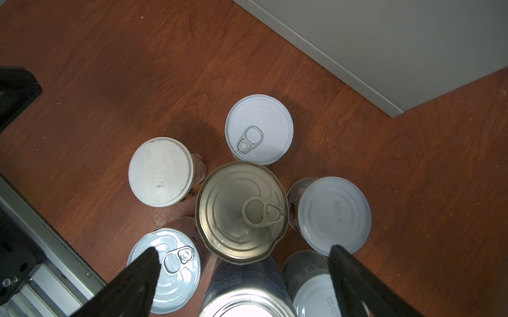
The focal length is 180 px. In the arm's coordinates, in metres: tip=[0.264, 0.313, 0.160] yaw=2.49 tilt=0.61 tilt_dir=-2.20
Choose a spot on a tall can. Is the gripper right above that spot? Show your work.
Tall can: at (242, 201)
Where the gripper would land: (242, 232)
Gap right in the picture ≈ 0.001 m
Gap up in the picture ≈ 0.022 m
Picture right, in the arm's axes = (cos(yaw), sin(yaw)) = (cos(2.49), sin(2.49)) = (-0.795, 0.606)
Picture up, in the arm's axes = (-sin(yaw), cos(yaw)) = (-0.606, -0.795)
Move = gap right · picture right + gap up · picture up = 0.001 · (-0.795, 0.606) + 0.022 · (-0.606, -0.795) = (-0.014, -0.017) m
Target = tip + move = (0.264, 0.313) + (-0.014, -0.017) = (0.250, 0.296) m
Length of the move = √((-0.014)² + (-0.017)²) = 0.022 m
Lined up (within 0.02 m)? 0.022 ≥ 0.02, so no
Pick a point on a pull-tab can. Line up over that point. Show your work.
Pull-tab can: at (184, 254)
Where the gripper would land: (242, 232)
Gap right in the picture ≈ -0.059 m
Gap up in the picture ≈ -0.031 m
Picture right, in the arm's axes = (cos(yaw), sin(yaw)) = (cos(2.49), sin(2.49)) = (-0.795, 0.606)
Picture up, in the arm's axes = (-sin(yaw), cos(yaw)) = (-0.606, -0.795)
Move = gap right · picture right + gap up · picture up = -0.059 · (-0.795, 0.606) + (-0.031) · (-0.606, -0.795) = (0.066, -0.011) m
Target = tip + move = (0.264, 0.313) + (0.066, -0.011) = (0.330, 0.302) m
Length of the move = √(0.066² + (-0.011)²) = 0.067 m
Already lined up (within 0.02 m)? 0.067 ≥ 0.02, so no
